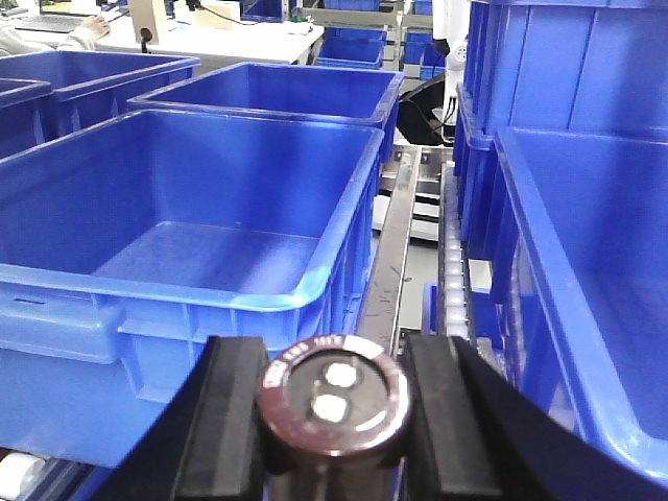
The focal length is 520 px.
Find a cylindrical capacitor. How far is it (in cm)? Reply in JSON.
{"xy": [335, 396], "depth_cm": 8.8}
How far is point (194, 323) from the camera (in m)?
0.271
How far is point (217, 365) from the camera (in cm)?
9.5
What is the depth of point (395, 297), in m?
0.551
